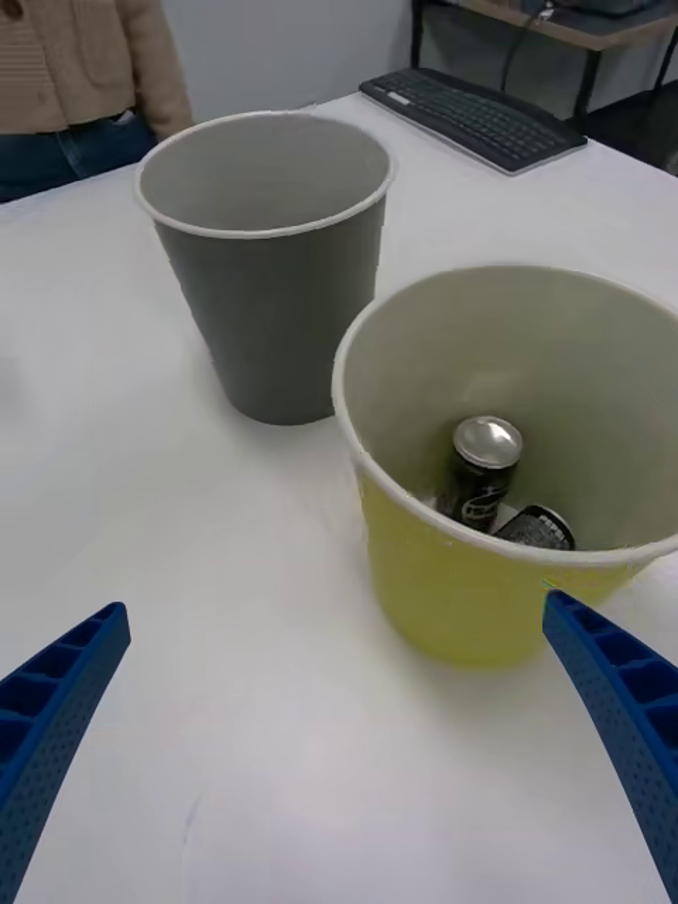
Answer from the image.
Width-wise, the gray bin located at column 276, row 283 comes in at 17.8 cm.
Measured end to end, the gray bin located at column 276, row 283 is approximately 26.7 cm.
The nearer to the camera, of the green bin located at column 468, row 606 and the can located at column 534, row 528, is the green bin.
